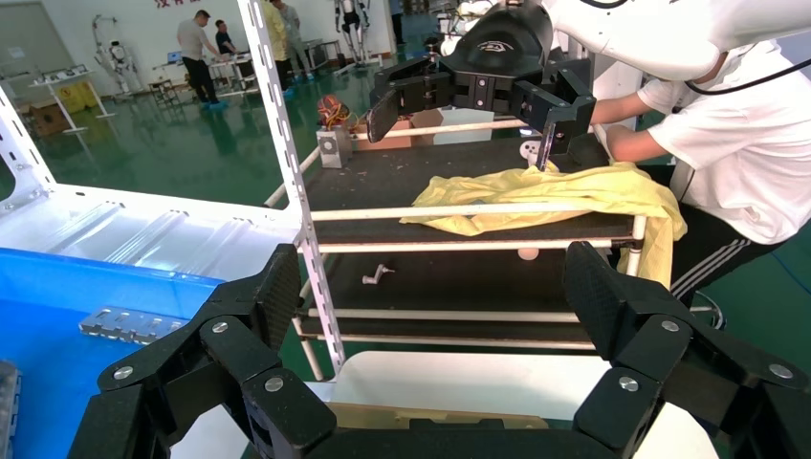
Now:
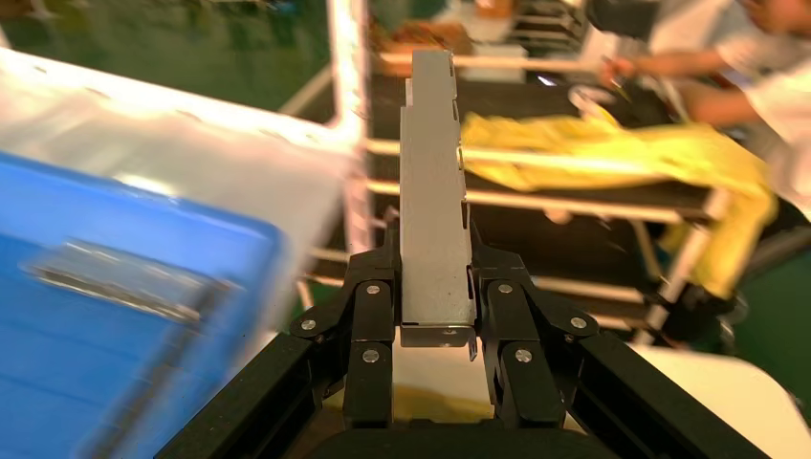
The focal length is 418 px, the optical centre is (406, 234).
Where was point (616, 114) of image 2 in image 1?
[558, 161]
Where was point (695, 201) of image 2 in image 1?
[624, 228]
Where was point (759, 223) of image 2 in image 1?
[672, 239]
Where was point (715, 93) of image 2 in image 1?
[628, 134]
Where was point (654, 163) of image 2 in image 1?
[576, 200]
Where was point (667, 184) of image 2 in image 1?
[596, 215]
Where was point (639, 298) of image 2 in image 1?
hidden
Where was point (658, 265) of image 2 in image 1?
hidden
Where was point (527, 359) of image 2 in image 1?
on the gripper
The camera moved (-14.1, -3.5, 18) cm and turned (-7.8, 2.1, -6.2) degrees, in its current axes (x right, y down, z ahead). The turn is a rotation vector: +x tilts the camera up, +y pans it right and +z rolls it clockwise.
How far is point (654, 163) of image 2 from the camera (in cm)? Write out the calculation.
Same point in image 1: (576, 200)
Lens distortion: small
With the camera's turn undone = (576, 200) rotated by (7.8, -2.1, 6.2) degrees = (567, 161)
Parallax in x = 567 - 654 = -87 px
Pixels from centre = 567 - 406 = 161 px
Depth = (focal length · move right - pixels from centre · move ahead) / parallax = (418 · (-14.1) - 161 · 18) / (-87) = (-5893.8 - 2898) / (-87) = -8791.8 / (-87) = 101.1 cm
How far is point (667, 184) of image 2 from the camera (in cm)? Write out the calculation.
Same point in image 1: (596, 215)
Lens distortion: small
With the camera's turn undone = (596, 215) rotated by (7.8, -2.1, 6.2) degrees = (584, 178)
Parallax in x = 584 - 667 = -83 px
Pixels from centre = 584 - 406 = 178 px
Depth = (focal length · move right - pixels from centre · move ahead) / parallax = (418 · (-14.1) - 178 · 18) / (-83) = (-5893.8 - 3204) / (-83) = -9097.8 / (-83) = 109.6 cm
